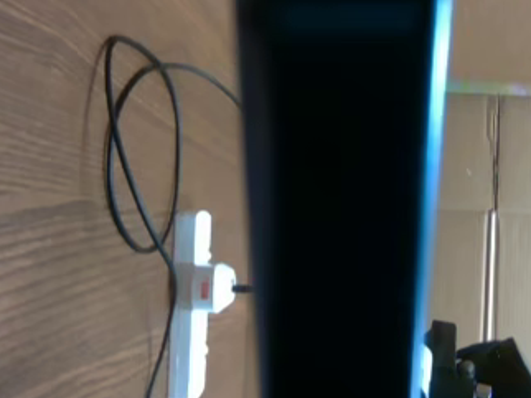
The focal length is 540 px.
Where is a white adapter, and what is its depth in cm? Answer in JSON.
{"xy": [203, 278], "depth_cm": 56.0}
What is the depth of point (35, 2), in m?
0.318
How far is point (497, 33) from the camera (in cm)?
72.6
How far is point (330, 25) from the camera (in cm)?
4.4
